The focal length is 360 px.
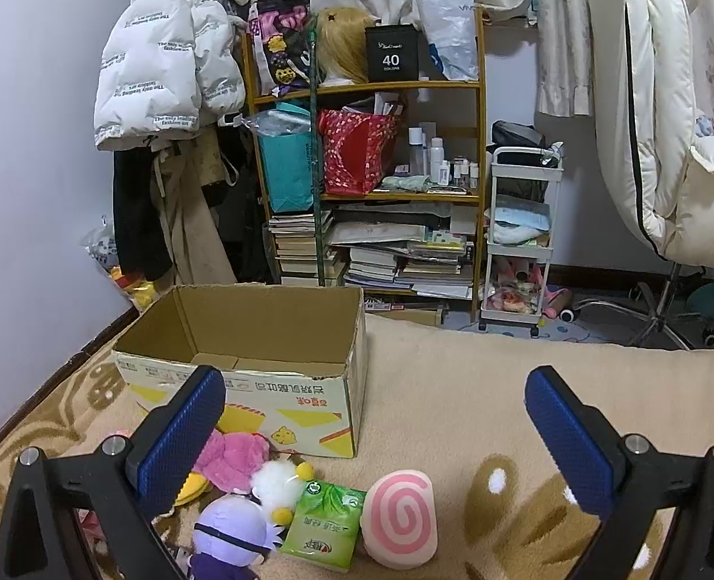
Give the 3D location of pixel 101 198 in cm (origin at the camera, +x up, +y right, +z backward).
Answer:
(31.6, -95.0, -104.1)

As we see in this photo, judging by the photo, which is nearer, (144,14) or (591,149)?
(144,14)

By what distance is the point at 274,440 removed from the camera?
31.7 centimetres

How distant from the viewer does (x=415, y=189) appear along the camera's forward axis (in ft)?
3.270

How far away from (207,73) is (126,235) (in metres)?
0.560

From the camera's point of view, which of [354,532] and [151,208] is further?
[151,208]

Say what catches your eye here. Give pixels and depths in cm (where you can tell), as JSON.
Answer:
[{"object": "purple doll", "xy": [229, 541], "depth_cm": 21.4}, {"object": "cluttered shelf", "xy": [370, 183], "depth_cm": 101.6}, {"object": "white chair", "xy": [683, 142]}, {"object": "pink swirl cushion", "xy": [400, 518], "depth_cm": 22.3}]

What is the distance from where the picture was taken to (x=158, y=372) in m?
0.290

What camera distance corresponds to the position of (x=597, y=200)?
3.458 feet

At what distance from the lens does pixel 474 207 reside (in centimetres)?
102.2

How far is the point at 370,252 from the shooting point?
1141mm

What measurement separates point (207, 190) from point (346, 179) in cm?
48.3

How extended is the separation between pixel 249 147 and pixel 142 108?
541mm

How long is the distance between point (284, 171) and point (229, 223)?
387mm

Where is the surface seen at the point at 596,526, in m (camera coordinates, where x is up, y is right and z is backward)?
(-0.215, 0.205, -0.209)

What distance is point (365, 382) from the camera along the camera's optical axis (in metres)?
0.411

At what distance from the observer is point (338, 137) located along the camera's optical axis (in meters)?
0.951

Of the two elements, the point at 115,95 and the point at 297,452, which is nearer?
the point at 297,452
